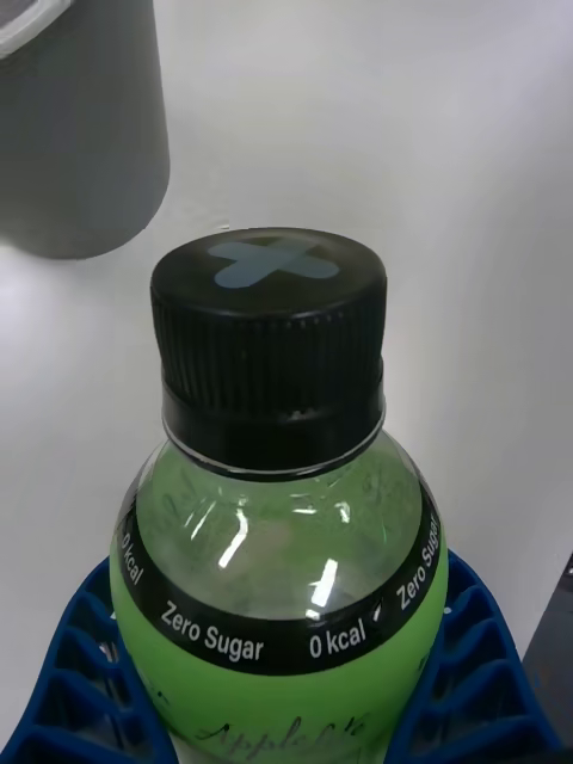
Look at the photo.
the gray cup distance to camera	24.1 cm
